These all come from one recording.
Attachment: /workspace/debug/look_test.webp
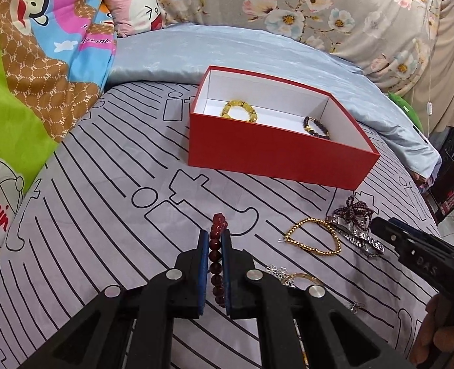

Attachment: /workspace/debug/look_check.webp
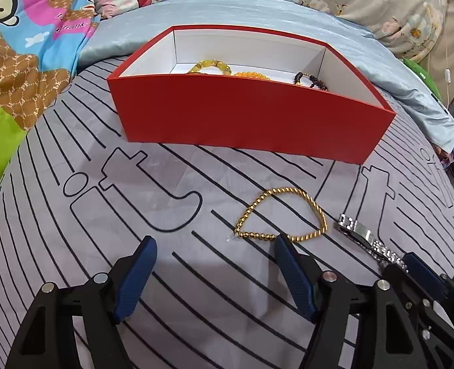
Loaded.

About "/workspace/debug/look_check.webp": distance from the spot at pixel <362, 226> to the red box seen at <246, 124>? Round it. 12 centimetres
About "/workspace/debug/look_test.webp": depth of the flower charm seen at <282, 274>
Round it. 16 centimetres
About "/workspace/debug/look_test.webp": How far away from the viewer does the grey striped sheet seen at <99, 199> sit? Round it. 17 centimetres
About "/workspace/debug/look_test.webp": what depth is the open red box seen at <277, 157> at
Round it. 21 centimetres
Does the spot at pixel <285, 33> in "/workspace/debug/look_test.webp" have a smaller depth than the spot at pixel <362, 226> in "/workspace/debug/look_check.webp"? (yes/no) no
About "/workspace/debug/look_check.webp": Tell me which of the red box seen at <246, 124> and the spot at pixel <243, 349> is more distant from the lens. the red box seen at <246, 124>
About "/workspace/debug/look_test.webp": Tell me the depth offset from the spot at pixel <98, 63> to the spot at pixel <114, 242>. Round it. -16 centimetres
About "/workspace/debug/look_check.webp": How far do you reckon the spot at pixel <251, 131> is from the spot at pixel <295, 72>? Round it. 19 centimetres
